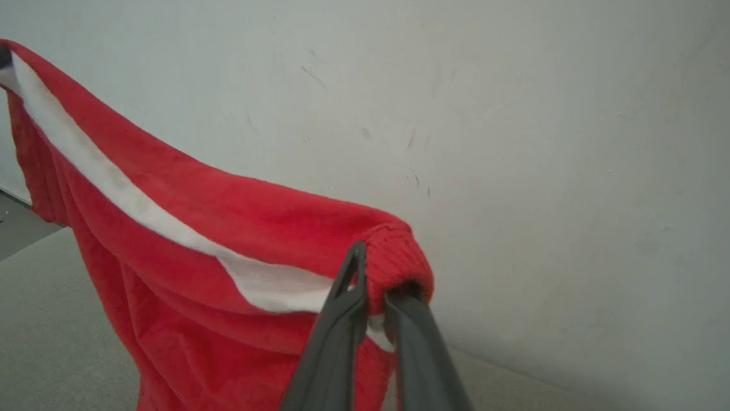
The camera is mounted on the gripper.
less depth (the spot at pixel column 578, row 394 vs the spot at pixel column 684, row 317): the spot at pixel column 684, row 317
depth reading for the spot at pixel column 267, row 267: 13.7 cm
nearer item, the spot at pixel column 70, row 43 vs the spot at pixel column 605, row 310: the spot at pixel column 605, row 310
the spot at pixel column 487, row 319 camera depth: 48.7 cm
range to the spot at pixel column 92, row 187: 16.7 cm
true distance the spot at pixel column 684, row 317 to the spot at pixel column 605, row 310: 8.1 cm
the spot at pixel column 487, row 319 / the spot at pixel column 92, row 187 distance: 50.0 cm
